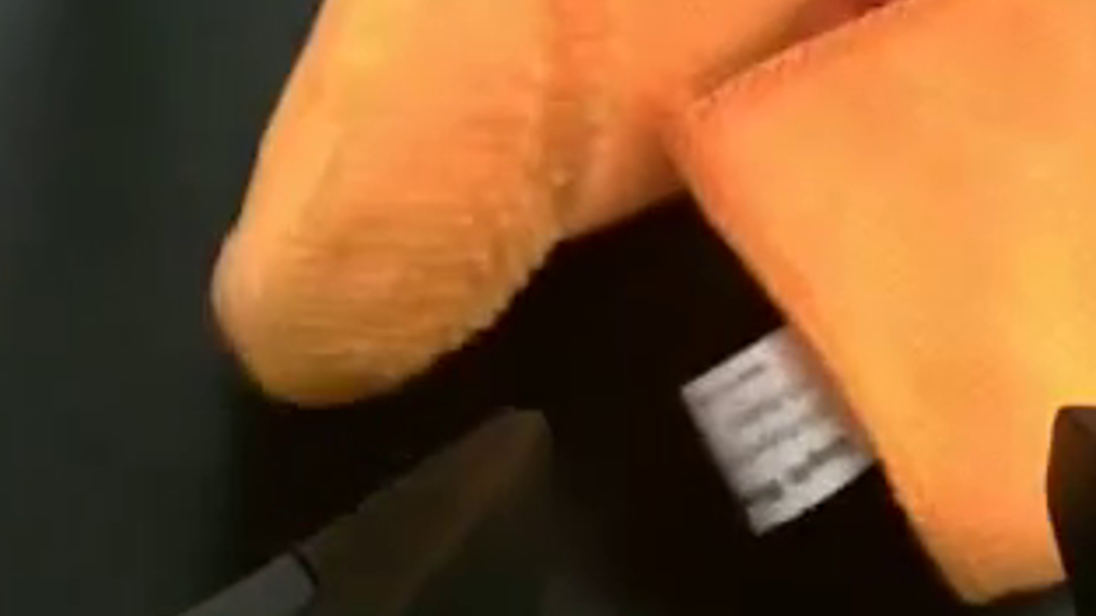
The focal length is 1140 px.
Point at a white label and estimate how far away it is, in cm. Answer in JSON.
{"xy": [761, 432], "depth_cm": 13.2}
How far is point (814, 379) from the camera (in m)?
0.133
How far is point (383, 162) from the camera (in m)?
0.130
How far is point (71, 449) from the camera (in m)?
0.146
